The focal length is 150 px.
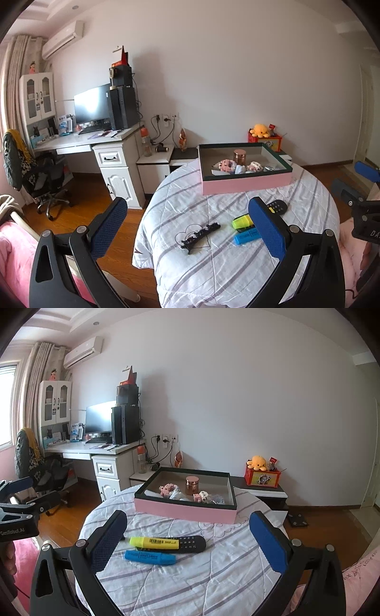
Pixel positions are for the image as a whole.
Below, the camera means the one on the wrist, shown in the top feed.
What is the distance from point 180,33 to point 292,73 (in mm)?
1302

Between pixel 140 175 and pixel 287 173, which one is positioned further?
pixel 140 175

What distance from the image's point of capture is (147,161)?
1.24 metres

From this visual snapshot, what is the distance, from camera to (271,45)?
1038 millimetres

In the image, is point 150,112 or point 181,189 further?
point 150,112

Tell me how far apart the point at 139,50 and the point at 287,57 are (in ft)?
5.33

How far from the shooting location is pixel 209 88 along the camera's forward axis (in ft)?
4.25

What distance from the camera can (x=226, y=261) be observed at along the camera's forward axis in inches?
7.74

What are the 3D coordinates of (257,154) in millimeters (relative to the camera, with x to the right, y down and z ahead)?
(302, -6, 570)

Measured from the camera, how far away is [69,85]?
128.7cm

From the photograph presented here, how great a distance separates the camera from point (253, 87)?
1257 mm

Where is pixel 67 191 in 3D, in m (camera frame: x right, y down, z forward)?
(-1.557, 0.470, 1.416)

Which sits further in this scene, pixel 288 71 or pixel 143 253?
pixel 288 71

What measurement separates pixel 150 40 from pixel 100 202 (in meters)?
1.79

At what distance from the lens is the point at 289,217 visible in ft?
0.83

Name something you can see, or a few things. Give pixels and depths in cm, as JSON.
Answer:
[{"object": "black hair clip", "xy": [200, 234], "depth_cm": 25.6}]

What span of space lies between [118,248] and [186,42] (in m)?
1.92

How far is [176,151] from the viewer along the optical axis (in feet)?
4.75
